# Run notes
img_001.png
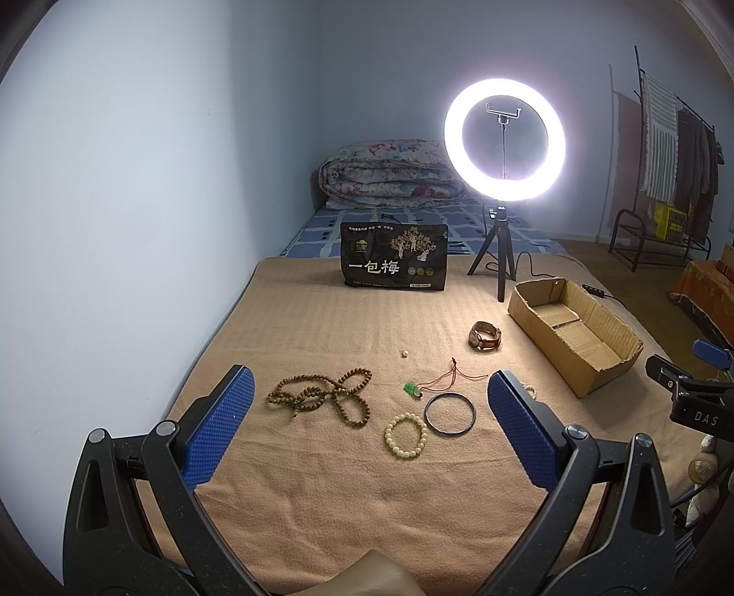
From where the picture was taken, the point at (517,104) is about 418 millimetres away.
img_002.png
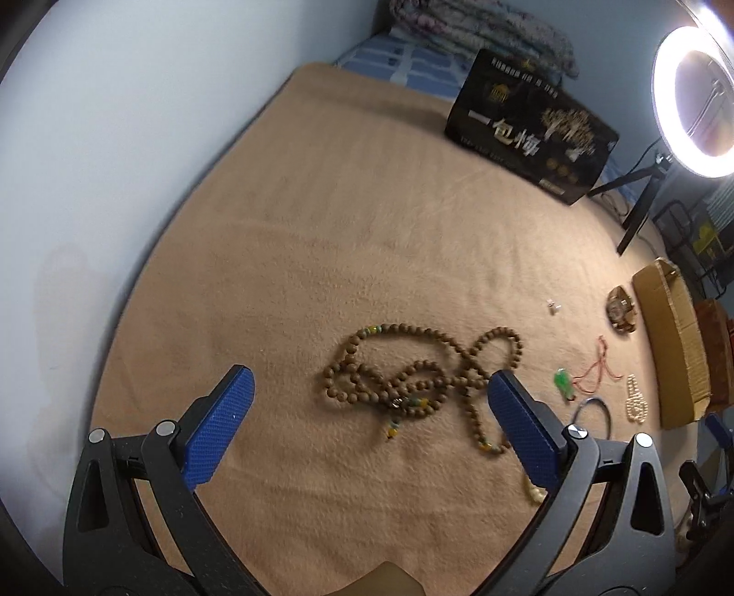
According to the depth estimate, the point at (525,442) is 71 millimetres from the camera.
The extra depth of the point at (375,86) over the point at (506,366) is 177 millimetres.
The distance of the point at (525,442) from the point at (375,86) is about 493 millimetres.
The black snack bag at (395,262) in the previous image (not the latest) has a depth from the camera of 622 millimetres.
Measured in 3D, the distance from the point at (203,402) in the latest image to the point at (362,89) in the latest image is 457 millimetres.
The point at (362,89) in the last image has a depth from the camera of 364 millimetres.
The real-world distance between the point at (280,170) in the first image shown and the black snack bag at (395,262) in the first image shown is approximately 559 millimetres.
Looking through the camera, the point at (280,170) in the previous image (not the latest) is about 874 millimetres away.
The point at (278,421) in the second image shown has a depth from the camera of 154 millimetres.
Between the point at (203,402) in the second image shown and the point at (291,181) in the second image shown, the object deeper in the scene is the point at (291,181) in the second image shown.
